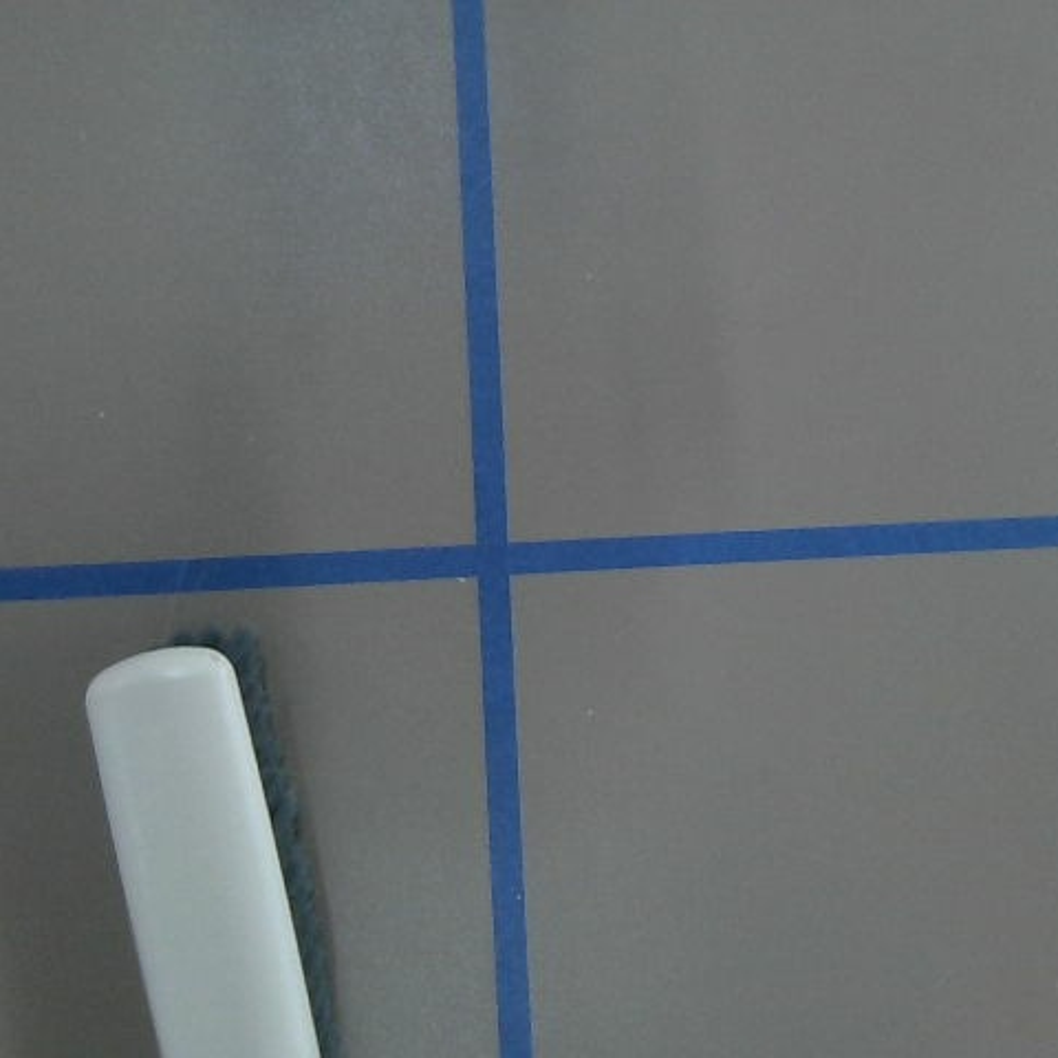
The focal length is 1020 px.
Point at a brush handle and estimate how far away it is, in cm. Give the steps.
Location: (190, 825)
Edges: (121, 878), (274, 845)
Apparent size = √((274 − 121)² + (878 − 845)²) = 157 px
Physical size ≈ 3.8 cm
Distance = focal length × physical size ÷ apparent size = 1020 × 3.8 ÷ 157 = 24.7 cm
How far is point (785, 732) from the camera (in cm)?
31.4
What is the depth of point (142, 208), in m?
0.305
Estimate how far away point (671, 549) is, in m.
0.313
